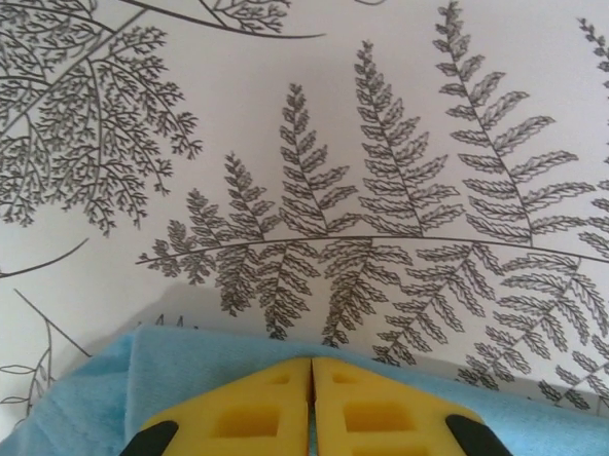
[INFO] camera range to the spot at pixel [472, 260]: 9.1 cm
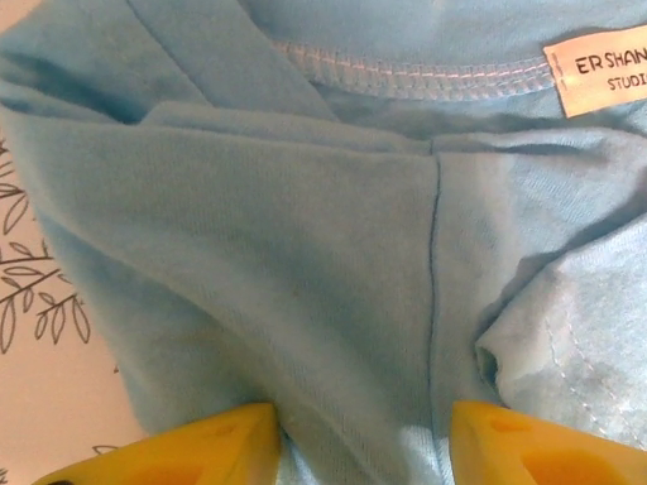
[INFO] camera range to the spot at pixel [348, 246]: 9.5 cm
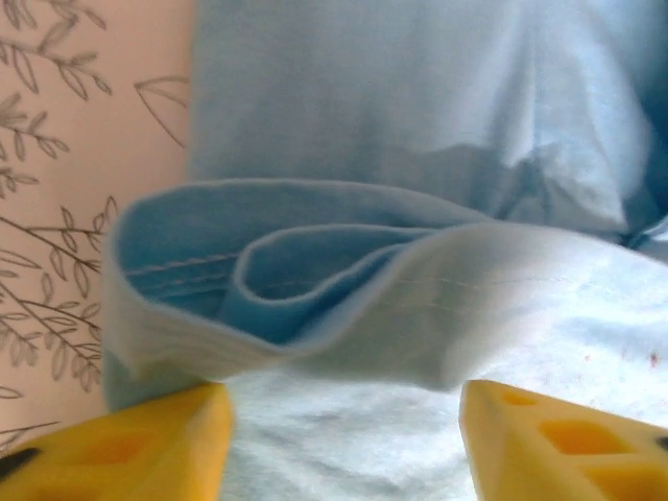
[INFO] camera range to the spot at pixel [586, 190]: 11.1 cm
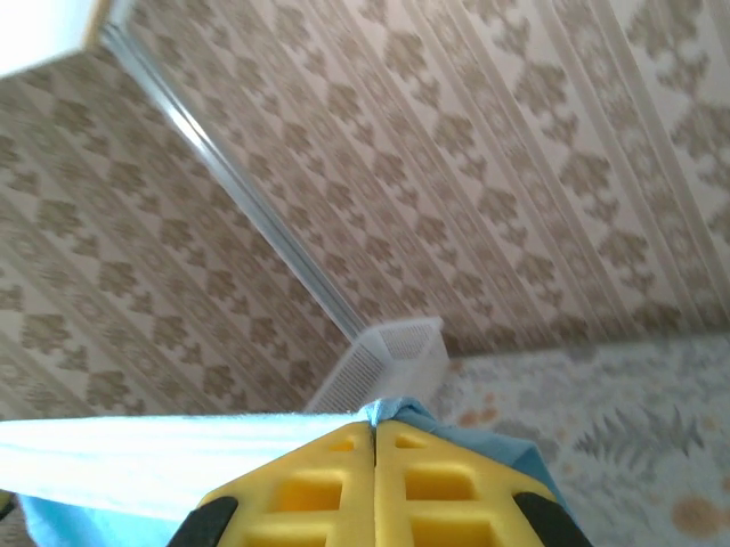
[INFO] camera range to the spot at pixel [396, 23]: 60.9 cm
